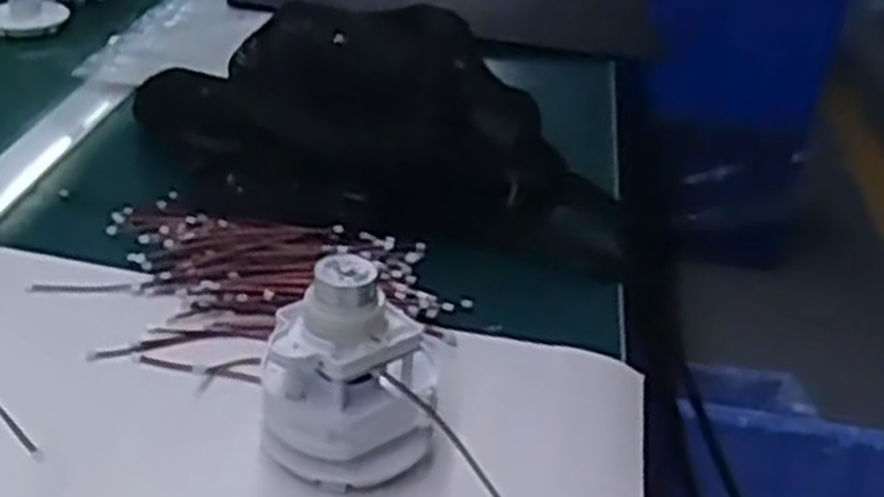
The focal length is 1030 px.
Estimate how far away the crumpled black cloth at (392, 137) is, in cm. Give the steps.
Endpoints: (134, 92), (625, 243)
Physical size ≈ 29.9 cm
Size in the image = √((625 − 134)² + (243 − 92)²) = 514 px
Depth = focal length × physical size ÷ size in the image = 1030 × 29.9 ÷ 514 = 59.9 cm
